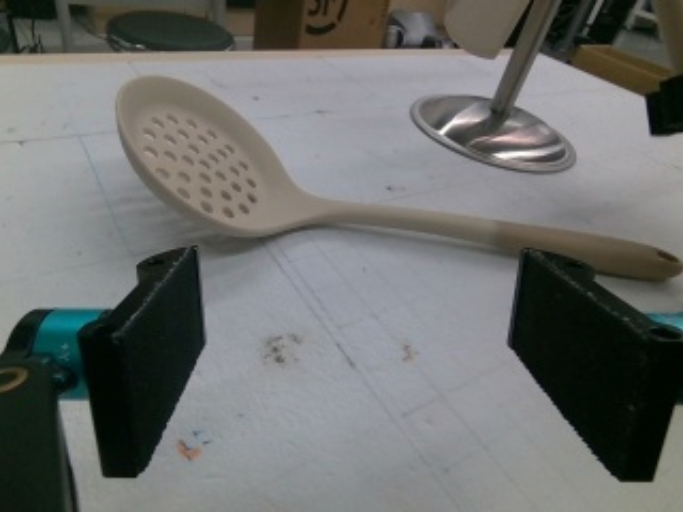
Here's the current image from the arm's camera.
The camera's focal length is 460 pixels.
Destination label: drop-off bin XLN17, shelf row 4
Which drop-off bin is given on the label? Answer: Bin XLN17
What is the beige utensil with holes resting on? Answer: It is resting on a white, marked-up tabletop.
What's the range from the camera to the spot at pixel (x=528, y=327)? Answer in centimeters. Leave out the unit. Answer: 10.2
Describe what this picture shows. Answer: A beige perforated spoon lies on a stained white table between two black gripper fingers, with a shiny round metal base and pole behind it.
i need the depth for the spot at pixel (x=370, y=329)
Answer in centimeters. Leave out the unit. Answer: 21.1
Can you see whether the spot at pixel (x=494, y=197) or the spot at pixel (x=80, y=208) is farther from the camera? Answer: spot at pixel (x=494, y=197)
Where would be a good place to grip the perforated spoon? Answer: By its long handle.
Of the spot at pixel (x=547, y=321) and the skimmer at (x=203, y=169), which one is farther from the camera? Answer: skimmer at (x=203, y=169)
